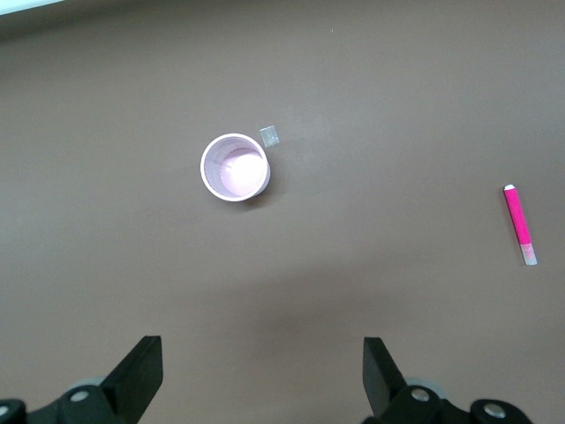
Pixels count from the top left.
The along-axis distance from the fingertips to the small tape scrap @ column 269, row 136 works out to 16in.
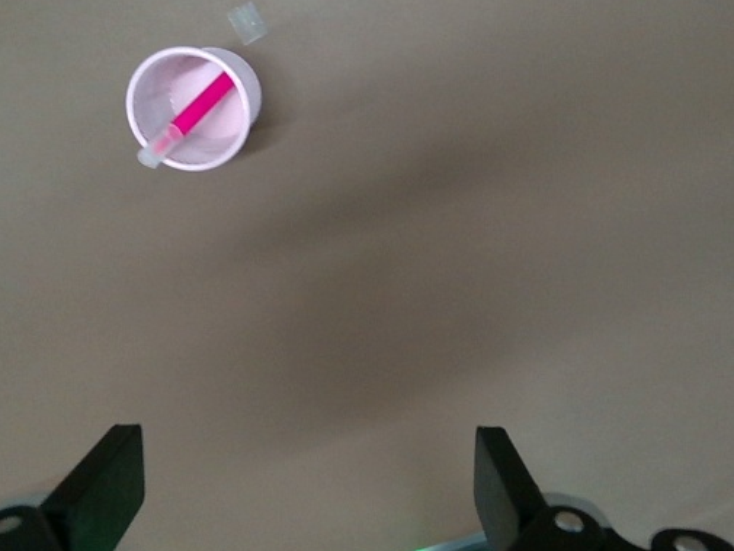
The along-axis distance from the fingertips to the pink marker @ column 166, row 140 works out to 10in.
